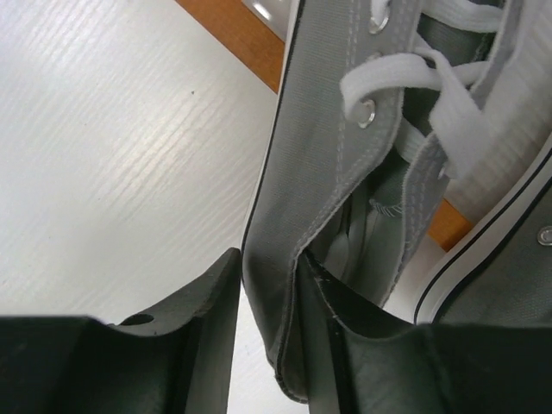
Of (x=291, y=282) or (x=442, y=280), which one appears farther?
(x=442, y=280)

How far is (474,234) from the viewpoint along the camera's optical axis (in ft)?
0.57

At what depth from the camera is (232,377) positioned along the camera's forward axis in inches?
9.34

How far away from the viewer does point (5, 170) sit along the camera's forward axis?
7.75 inches

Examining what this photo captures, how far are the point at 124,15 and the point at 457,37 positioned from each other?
6.22 inches

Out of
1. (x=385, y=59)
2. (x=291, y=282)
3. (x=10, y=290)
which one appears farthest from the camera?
(x=10, y=290)

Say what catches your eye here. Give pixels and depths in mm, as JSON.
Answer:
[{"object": "grey sneaker", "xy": [310, 172], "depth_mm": 128}]

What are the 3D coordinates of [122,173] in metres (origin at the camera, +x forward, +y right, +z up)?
(0.197, -0.089, 0.021)

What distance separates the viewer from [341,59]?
0.12 meters

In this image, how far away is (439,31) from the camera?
0.418ft

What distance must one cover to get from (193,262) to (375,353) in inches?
7.15

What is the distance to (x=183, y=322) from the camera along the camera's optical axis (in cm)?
7.1

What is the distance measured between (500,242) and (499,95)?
0.08 meters

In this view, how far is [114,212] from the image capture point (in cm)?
20.4

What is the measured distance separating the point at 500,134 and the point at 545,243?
76mm

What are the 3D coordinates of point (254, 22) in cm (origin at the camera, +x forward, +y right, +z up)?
(15.6, -1.0, 8.7)

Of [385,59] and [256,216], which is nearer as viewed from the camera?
[385,59]

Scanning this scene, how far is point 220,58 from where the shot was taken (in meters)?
0.18
